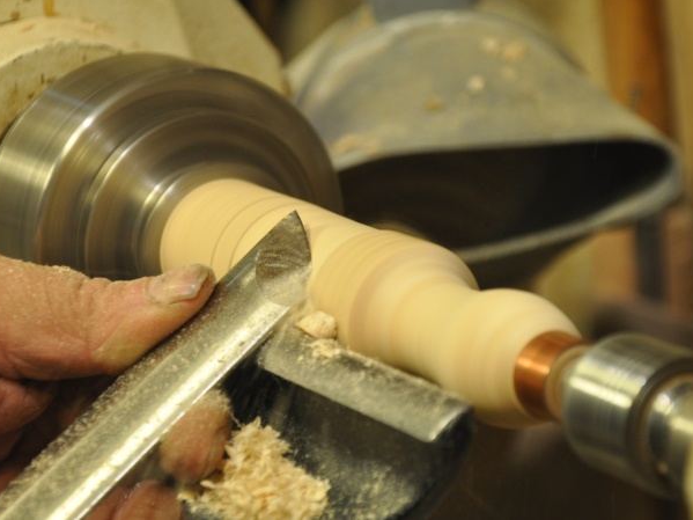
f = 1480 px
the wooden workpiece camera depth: 44 cm
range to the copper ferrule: 39 cm
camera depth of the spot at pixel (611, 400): 37 cm
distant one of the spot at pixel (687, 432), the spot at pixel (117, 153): the spot at pixel (117, 153)
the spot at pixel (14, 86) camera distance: 53 cm
